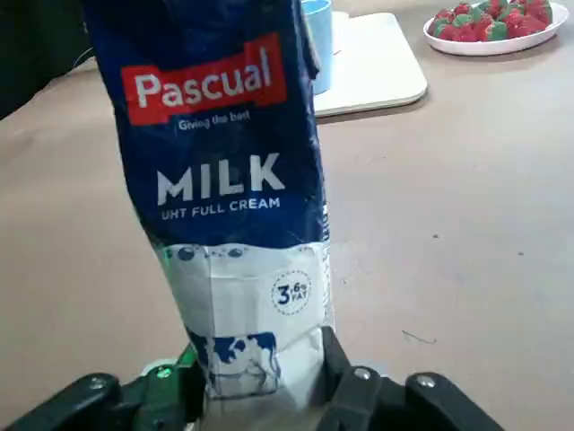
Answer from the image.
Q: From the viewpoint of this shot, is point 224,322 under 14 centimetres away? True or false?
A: true
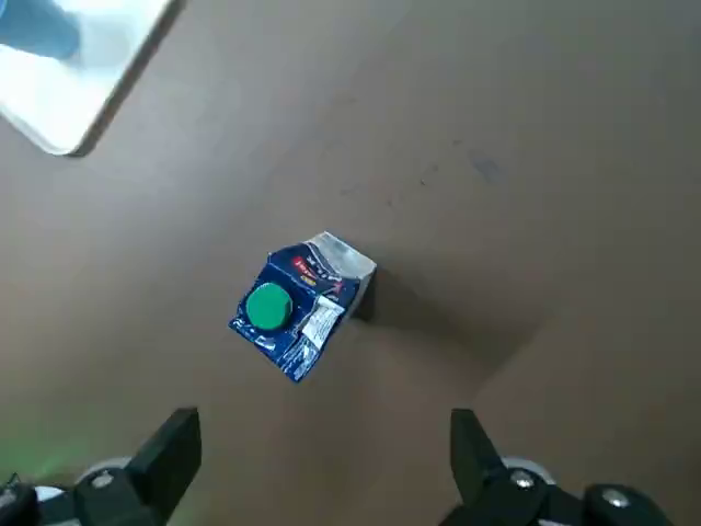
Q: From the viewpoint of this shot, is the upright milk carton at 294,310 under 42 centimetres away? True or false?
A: true
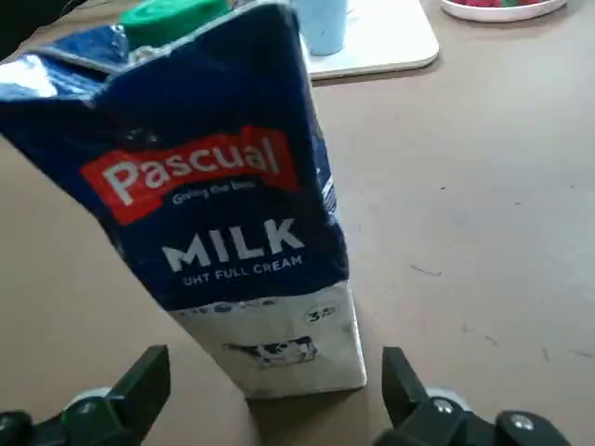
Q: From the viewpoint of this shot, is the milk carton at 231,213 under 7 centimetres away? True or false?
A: false
